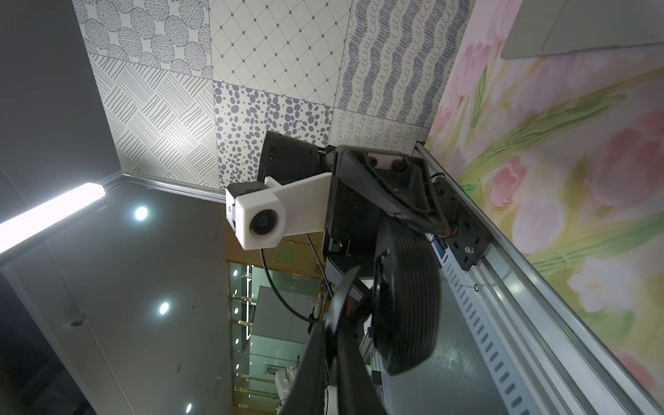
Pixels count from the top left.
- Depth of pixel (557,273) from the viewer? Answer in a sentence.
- The camera depth at pixel (557,273) is 236 millimeters.
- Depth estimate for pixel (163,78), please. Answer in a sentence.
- As far as I can tell, pixel (163,78) is 636 millimeters from the camera.
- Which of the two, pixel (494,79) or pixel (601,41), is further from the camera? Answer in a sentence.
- Checking pixel (494,79) against pixel (601,41), the farther from the camera turns out to be pixel (494,79).
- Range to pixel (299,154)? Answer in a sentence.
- Relative to the camera, pixel (299,154) sits at a depth of 252 millimeters.
